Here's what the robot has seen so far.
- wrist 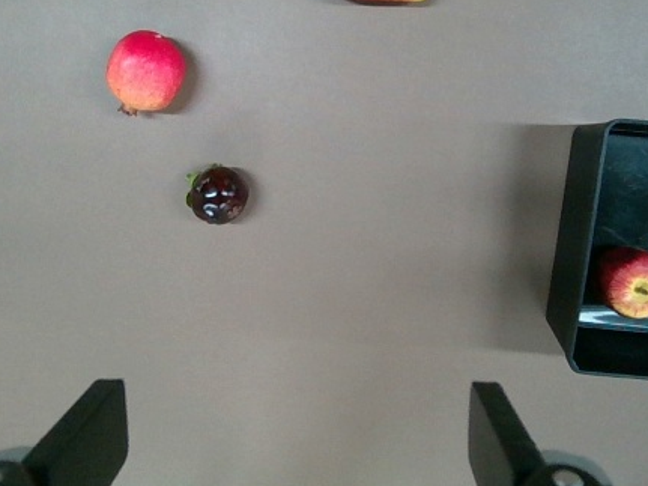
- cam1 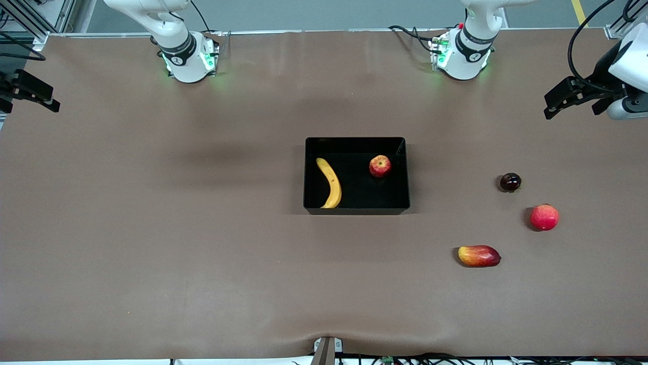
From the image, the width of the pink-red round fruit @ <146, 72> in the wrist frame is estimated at 7.7 centimeters.
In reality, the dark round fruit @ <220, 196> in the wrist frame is 6.0 centimeters wide.
